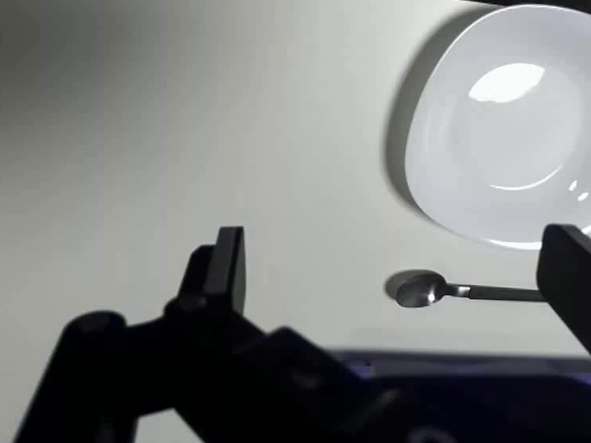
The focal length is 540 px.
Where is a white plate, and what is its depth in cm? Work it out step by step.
Position in the image: (531, 116)
Endpoints: (501, 245), (560, 8)
Size in pixels = sqrt((560 - 501)^2 + (245 - 8)^2) = 244 px
Actual size ≈ 21.4 cm
Distance from the camera = focal length * actual size / size in pixels = 540 * 21.4 / 244 = 47.4 cm
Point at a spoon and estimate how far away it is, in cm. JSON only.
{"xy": [425, 286], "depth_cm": 53.7}
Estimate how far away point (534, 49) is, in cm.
47.3
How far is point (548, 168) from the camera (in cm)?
51.6
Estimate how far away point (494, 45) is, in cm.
46.9
